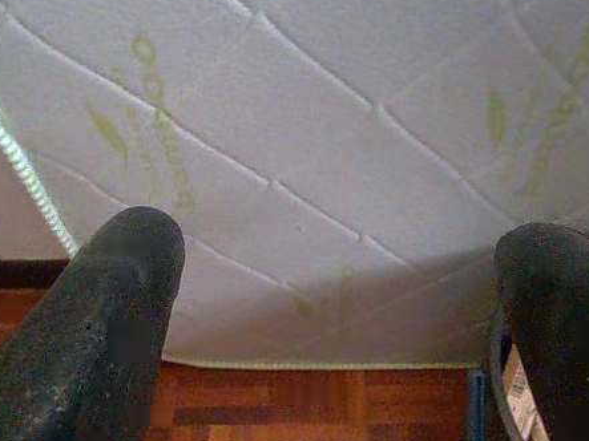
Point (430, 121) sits 375 millimeters from the camera.
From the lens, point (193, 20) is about 314 millimeters away.
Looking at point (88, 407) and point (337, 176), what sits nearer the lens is point (88, 407).
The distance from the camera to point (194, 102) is 361 millimeters.
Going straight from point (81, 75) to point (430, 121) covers 233 millimeters.
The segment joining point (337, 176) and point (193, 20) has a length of 161 millimeters.
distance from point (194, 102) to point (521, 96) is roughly 219 millimeters
